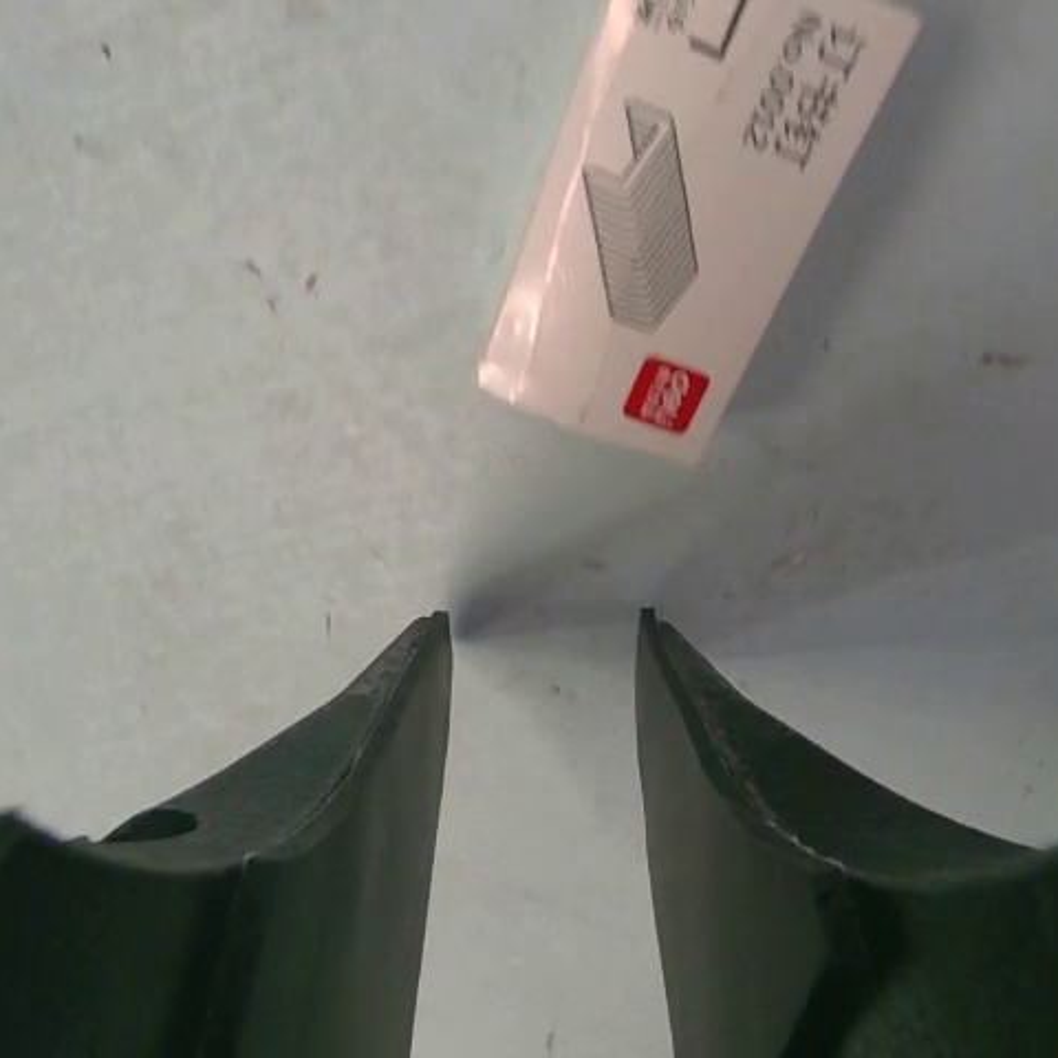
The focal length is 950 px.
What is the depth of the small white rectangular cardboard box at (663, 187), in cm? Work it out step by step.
Physical span ≈ 2.9 cm
Edge pixels: (558, 143), (806, 247)
Span in pixels = √((806 − 558)² + (247 − 143)²) = 269 px
Depth = focal length × physical span / span in pixels = 950 × 2.9 / 269 = 10.2 cm
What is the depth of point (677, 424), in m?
0.116
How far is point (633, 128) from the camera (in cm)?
9.9
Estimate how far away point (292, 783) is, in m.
0.082
